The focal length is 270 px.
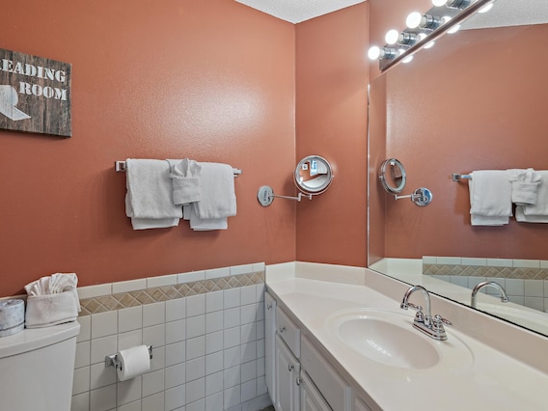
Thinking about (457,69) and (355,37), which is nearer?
(457,69)

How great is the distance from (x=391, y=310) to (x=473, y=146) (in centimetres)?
86

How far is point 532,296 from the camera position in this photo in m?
1.03

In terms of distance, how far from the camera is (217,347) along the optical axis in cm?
158

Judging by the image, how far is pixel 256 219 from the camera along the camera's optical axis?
69.4 inches

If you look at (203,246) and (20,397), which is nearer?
(20,397)

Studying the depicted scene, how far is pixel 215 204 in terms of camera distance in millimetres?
1484

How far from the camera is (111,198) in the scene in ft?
4.26

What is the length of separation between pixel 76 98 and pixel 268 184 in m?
1.12

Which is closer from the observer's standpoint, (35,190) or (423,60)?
(35,190)

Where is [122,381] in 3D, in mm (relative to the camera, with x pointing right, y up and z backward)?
(-758, -877, -1308)

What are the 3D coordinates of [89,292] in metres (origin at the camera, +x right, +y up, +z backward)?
(-0.87, -0.41, -1.23)

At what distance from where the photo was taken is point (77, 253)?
4.00 feet

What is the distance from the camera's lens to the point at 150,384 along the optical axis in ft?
4.54

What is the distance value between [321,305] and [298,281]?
41 cm

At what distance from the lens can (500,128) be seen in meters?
1.17

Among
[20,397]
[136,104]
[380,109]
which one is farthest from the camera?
[380,109]

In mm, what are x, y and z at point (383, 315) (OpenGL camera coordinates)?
(517, -521, -1310)

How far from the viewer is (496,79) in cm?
117

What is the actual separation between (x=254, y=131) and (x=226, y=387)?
1588 millimetres

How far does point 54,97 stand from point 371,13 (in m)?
1.81

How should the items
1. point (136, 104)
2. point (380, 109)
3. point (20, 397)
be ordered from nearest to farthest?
point (20, 397), point (136, 104), point (380, 109)

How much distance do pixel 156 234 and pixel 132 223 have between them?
0.16m
